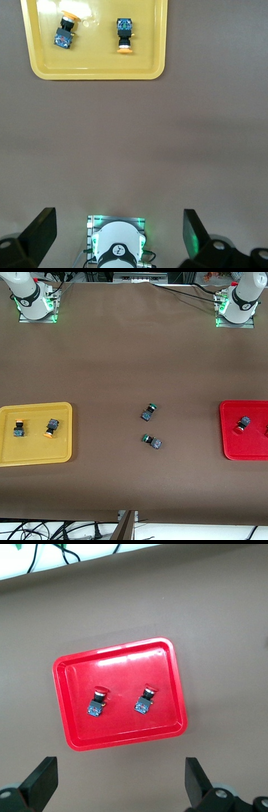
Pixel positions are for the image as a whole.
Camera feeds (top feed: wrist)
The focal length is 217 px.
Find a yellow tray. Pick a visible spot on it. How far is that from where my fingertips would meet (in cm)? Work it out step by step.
Where the fingertips would meet: at (122, 213), depth ≈ 16.4 cm
Yellow tray: at (96, 67), depth ≈ 56.8 cm
Forward = object depth − fingertip depth = 56.8 − 16.4 = 40.4 cm
Right of the fingertips ≈ -9.4 cm
Down from the fingertips ≈ -23.8 cm
Straight-line distance = √(forward² + right² + down²) = √(40.4² + (-9.4)² + (-23.8)²) = 47.8 cm
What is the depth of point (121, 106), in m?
0.606
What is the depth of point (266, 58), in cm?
57.3
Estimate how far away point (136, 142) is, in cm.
64.4
